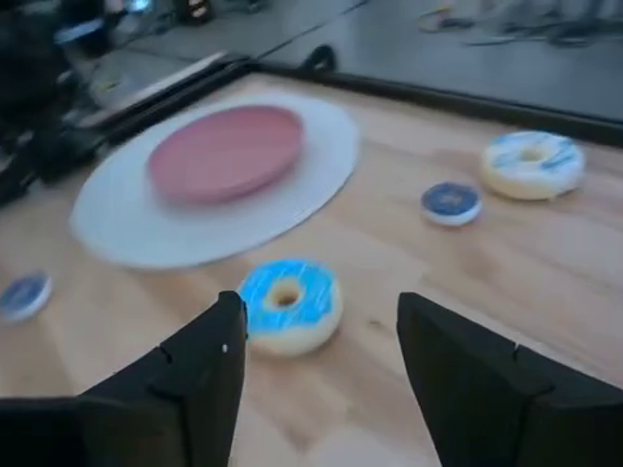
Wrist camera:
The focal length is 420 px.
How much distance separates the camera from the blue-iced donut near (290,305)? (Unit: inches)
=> Depth: 12.6 in.
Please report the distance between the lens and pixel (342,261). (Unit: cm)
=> Close to 36.8 cm.
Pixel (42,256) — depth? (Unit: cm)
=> The camera is 45.4 cm from pixel (42,256).
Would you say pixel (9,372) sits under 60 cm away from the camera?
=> yes
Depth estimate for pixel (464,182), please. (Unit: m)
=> 0.420 m.
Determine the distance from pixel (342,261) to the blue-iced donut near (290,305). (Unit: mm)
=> About 71 mm apart.
